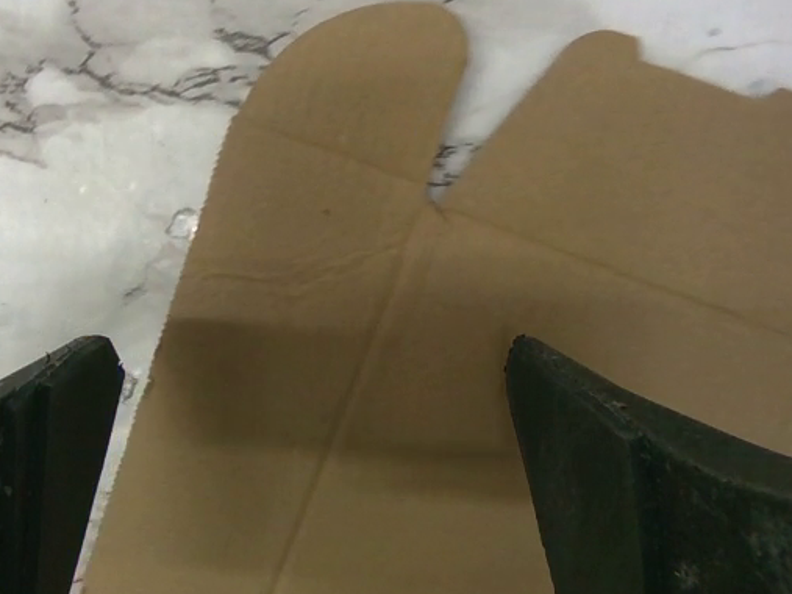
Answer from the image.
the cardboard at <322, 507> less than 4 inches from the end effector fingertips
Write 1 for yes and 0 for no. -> 1
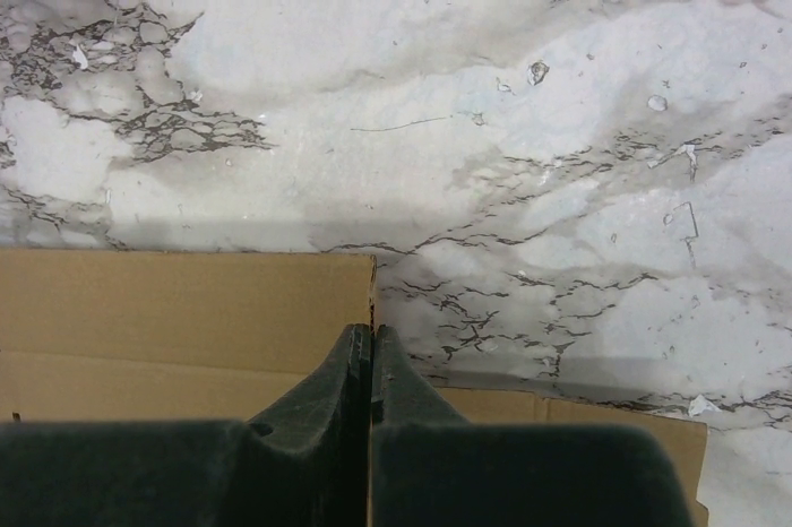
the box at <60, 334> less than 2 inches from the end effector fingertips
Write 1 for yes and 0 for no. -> 0
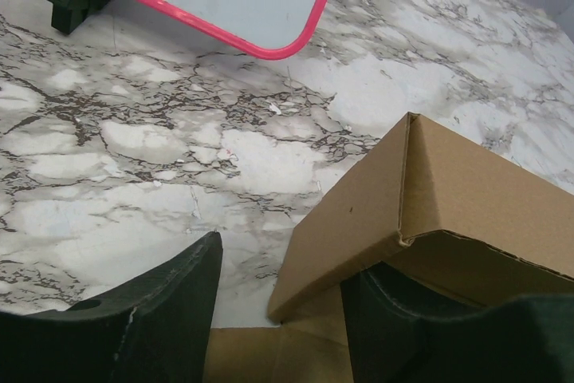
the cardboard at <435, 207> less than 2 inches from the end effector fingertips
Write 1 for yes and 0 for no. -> 0
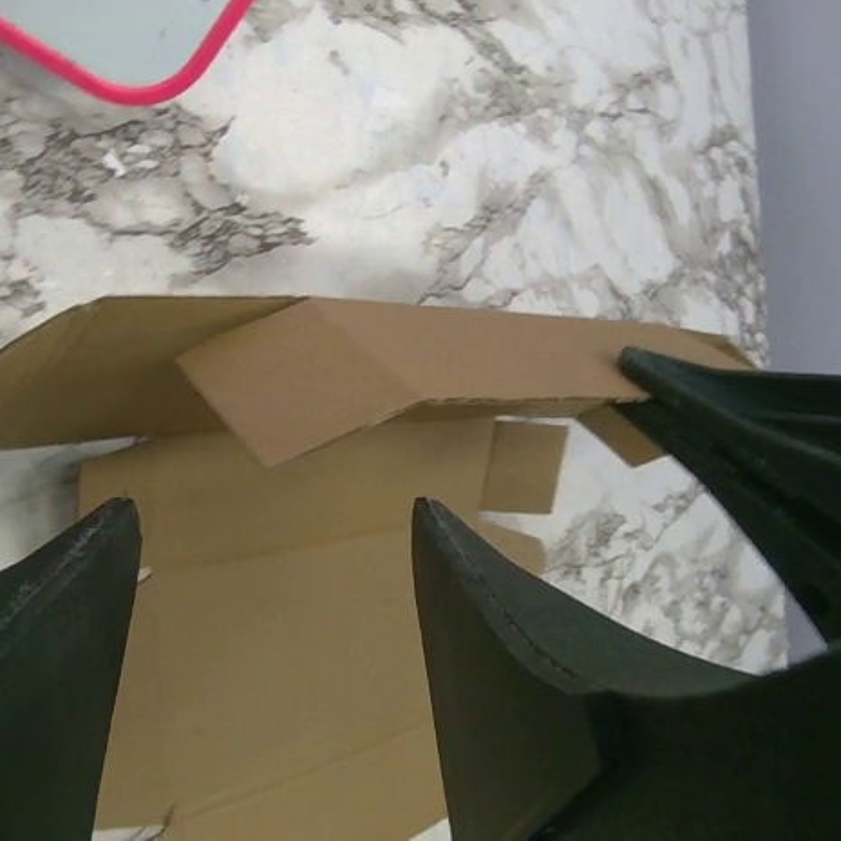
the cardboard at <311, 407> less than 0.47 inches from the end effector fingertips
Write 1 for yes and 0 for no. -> 0
